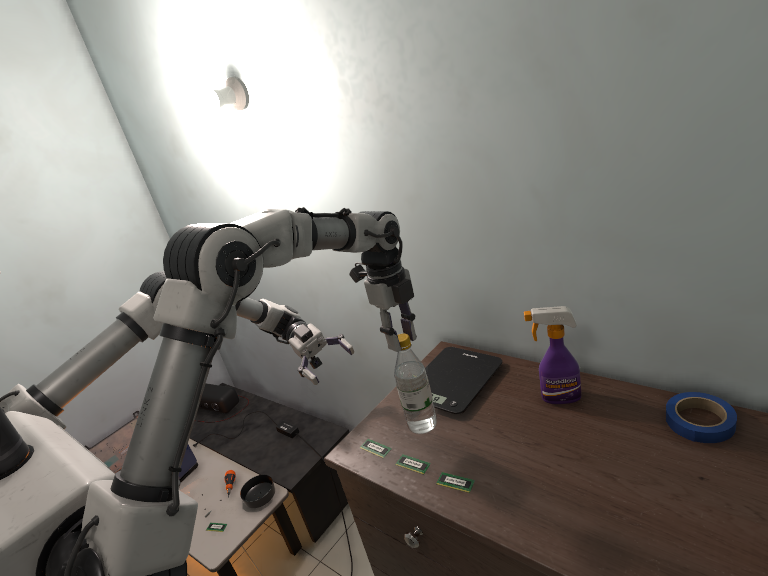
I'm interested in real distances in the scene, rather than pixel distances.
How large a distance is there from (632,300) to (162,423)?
869 mm

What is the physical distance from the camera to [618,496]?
2.739 feet

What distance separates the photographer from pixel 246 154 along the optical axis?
153.4 centimetres

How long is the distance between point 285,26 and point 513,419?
3.478 ft

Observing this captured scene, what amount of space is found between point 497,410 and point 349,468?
1.124ft

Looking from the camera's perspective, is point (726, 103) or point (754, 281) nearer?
point (726, 103)

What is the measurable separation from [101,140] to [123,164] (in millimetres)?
113

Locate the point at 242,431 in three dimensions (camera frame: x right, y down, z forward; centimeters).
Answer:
(-58.9, 59.8, 205.8)

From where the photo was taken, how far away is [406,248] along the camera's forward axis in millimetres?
1301

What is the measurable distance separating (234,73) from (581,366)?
1204 millimetres

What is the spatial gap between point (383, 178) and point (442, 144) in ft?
0.667

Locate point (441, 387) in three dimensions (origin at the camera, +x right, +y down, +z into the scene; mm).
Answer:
(136, 235, 1168)

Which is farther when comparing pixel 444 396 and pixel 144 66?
pixel 144 66

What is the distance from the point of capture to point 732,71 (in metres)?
0.725

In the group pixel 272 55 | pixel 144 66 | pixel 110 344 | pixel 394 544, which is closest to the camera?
pixel 110 344

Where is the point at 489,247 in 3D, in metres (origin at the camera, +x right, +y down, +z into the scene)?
(0.243, -0.093, 1.137)

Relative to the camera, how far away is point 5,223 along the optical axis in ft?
5.577

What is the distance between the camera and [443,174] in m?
1.121

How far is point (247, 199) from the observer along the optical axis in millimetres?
1646

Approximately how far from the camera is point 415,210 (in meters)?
1.221

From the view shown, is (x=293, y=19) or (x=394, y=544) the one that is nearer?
(x=394, y=544)

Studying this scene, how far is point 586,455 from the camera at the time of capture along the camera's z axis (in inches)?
36.39

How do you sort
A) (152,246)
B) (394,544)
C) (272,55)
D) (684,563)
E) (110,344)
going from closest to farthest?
(684,563)
(110,344)
(394,544)
(272,55)
(152,246)
